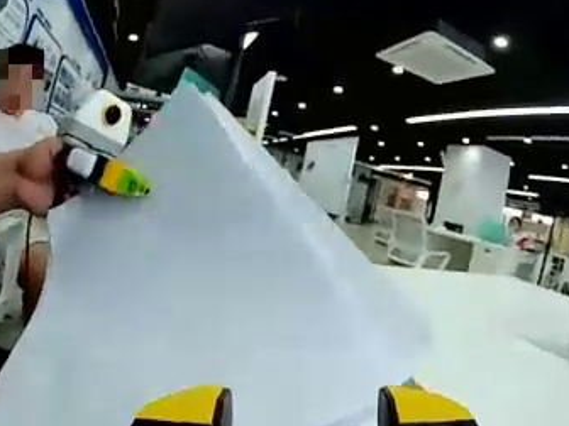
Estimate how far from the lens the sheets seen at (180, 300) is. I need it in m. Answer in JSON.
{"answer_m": 0.232}

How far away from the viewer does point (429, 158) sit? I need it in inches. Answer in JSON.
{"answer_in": 218.6}

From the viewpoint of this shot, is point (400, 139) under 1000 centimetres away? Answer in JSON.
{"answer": true}

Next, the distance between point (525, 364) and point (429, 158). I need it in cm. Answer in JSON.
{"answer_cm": 576.9}

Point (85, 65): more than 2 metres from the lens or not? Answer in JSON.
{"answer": true}

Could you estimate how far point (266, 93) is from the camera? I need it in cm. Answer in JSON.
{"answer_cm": 362.3}

